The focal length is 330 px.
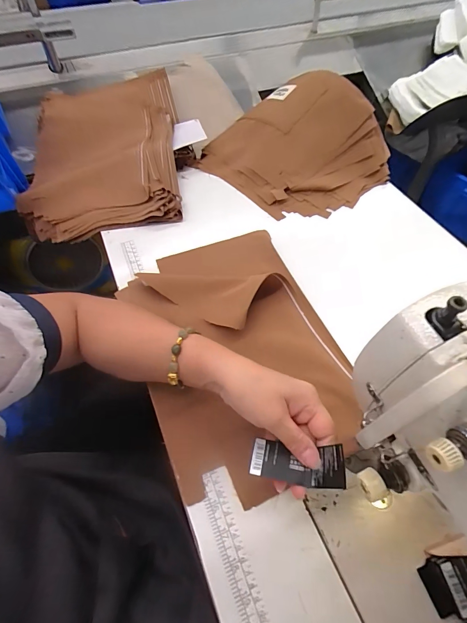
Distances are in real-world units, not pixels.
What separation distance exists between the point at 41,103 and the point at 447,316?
899 millimetres

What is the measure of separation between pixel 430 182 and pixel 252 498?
127.6 centimetres

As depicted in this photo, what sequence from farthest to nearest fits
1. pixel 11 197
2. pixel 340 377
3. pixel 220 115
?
pixel 220 115, pixel 11 197, pixel 340 377

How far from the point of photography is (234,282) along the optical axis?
47.4 centimetres

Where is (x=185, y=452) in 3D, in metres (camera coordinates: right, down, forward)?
(-0.052, 0.154, 0.360)

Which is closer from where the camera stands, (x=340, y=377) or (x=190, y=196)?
(x=340, y=377)

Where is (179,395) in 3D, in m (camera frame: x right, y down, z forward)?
(-0.065, 0.101, 0.393)

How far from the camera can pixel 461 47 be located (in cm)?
90.2

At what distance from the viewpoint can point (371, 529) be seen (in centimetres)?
31.8

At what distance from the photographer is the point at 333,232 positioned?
1.888 feet

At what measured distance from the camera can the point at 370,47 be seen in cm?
98.3

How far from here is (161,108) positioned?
72.4cm

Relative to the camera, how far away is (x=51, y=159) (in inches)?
28.07

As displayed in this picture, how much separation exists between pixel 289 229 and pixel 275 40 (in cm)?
68.5

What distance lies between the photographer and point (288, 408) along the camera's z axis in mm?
303

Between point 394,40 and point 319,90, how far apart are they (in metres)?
0.67

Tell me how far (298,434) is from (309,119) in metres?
0.56

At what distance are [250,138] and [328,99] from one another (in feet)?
0.50

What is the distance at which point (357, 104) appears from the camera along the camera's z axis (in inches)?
23.11

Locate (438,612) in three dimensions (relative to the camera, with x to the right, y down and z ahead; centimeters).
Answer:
(17.5, 25.7, 28.0)

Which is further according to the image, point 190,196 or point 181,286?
point 190,196

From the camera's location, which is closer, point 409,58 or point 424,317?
point 424,317

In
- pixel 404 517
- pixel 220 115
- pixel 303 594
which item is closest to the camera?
pixel 303 594
